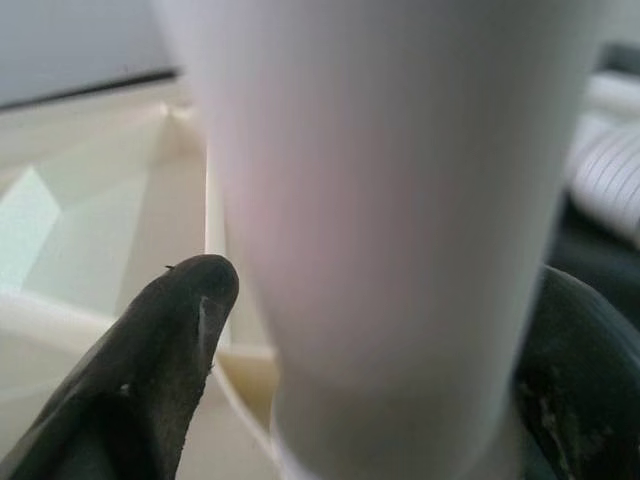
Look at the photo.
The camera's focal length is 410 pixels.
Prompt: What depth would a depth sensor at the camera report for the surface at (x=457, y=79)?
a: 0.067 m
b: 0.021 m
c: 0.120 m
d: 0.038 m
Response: a

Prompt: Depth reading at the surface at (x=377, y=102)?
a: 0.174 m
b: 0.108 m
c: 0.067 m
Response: c

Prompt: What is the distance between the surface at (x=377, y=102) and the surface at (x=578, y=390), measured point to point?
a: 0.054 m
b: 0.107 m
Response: a

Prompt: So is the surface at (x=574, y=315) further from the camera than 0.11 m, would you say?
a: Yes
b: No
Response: b

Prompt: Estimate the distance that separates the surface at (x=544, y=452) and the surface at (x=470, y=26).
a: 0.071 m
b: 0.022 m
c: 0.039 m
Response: a

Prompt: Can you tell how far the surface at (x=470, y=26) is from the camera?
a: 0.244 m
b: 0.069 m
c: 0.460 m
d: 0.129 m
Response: b

